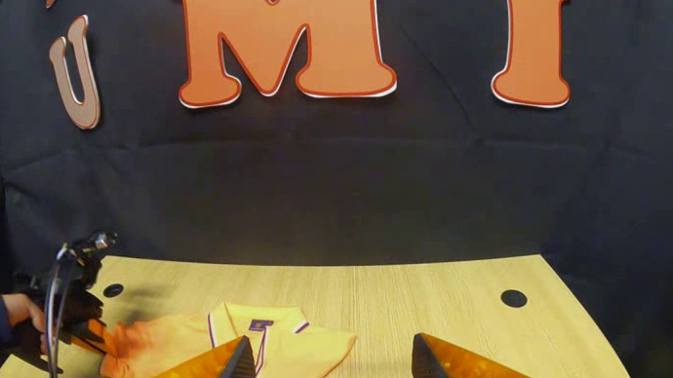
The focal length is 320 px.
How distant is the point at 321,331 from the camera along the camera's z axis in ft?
1.449

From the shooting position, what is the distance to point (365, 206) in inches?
22.26

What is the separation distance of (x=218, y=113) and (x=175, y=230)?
1.054 feet

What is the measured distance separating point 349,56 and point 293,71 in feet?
0.290

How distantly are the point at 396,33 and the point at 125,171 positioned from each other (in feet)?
1.928

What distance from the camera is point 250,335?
1.404 ft

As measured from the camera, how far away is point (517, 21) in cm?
37.2

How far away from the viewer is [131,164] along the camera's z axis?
54.0cm

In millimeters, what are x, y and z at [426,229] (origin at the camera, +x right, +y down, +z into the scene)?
(175, 86, 585)

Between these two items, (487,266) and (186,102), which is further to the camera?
(487,266)

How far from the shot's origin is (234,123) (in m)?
0.493

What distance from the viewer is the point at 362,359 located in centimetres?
38.5

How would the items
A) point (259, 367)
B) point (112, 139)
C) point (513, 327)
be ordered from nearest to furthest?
point (259, 367) < point (513, 327) < point (112, 139)

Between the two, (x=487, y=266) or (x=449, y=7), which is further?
(x=487, y=266)

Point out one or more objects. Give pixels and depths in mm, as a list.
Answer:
- table (401, 300): 519 mm

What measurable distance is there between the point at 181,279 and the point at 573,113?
0.869 meters

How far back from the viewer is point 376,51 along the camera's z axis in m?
0.424

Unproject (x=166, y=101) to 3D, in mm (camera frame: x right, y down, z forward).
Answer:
(-294, -179, 474)
